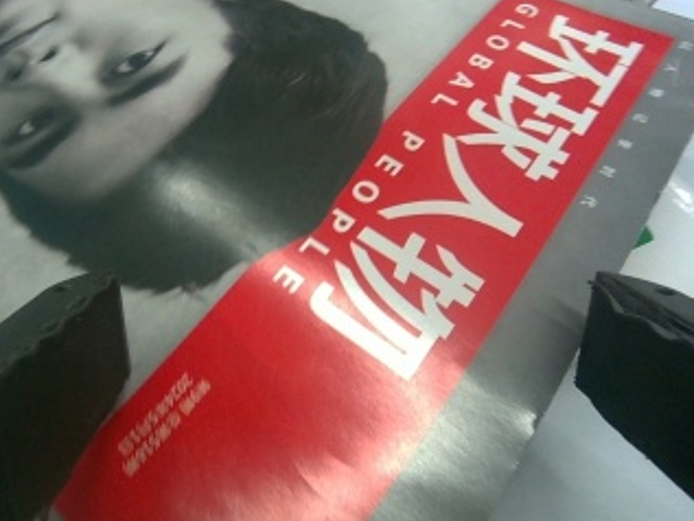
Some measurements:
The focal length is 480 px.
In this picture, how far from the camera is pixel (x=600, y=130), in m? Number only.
0.112
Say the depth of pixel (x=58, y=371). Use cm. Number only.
6.4
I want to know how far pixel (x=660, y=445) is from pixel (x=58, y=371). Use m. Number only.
0.088
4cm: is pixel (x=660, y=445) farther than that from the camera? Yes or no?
yes
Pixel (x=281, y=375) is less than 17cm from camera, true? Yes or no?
yes
